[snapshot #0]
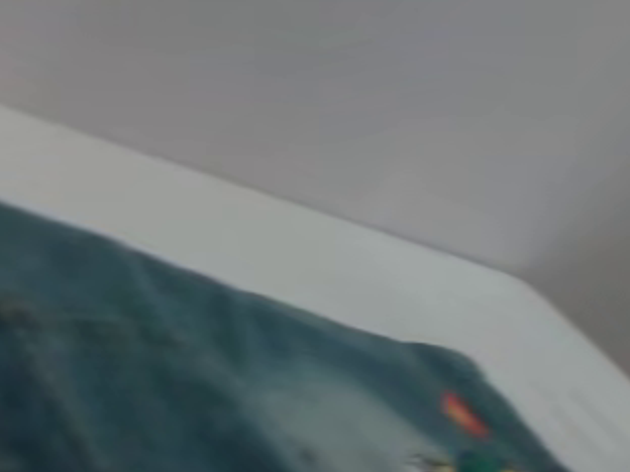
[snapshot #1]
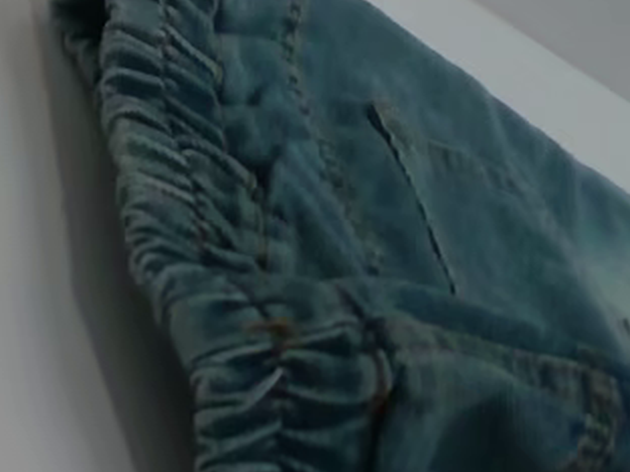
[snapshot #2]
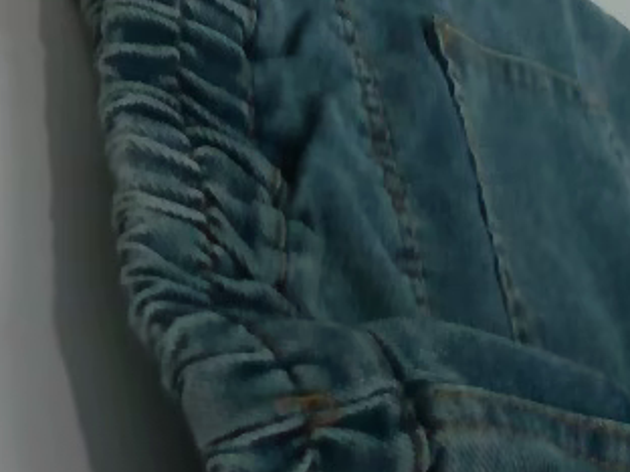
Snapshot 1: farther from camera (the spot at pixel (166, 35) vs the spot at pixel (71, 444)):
the spot at pixel (166, 35)
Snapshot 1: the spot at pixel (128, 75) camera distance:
11.9 in
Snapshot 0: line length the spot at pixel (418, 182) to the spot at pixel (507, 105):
2.8 in
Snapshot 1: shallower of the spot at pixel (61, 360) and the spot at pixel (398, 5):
the spot at pixel (61, 360)
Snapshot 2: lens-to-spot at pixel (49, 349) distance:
9.0 in
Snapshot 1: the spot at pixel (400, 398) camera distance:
9.6 in
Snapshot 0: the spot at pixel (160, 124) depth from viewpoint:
24.5 in
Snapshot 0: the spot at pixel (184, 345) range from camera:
17.8 in
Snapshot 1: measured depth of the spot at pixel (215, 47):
13.7 in
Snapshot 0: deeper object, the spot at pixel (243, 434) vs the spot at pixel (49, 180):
the spot at pixel (49, 180)
